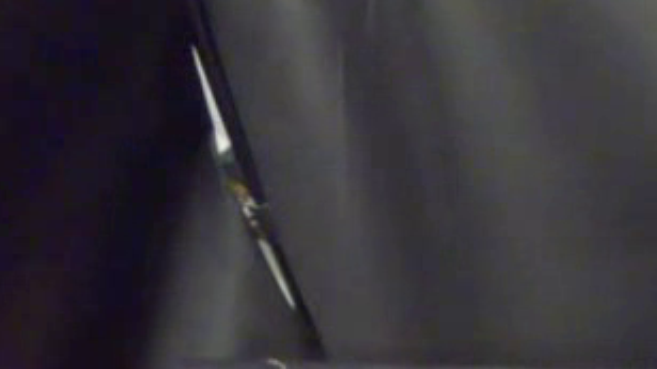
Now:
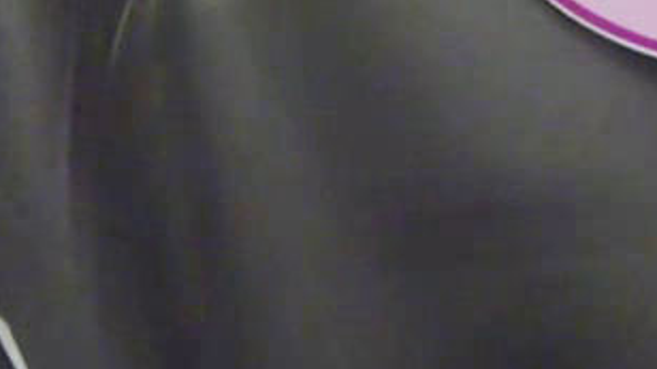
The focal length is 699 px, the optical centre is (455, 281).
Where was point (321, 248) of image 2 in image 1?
[561, 159]
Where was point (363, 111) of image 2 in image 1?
[592, 58]
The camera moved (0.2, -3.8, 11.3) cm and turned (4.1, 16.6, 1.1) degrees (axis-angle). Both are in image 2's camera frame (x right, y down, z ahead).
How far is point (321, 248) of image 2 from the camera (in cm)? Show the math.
Same point in image 1: (561, 159)
Lens distortion: too large to triangulate
Depth by eye ≈ 31.7 cm
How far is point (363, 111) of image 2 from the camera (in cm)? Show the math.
Same point in image 1: (592, 58)
Lens distortion: too large to triangulate
Depth by eye ≈ 29.1 cm
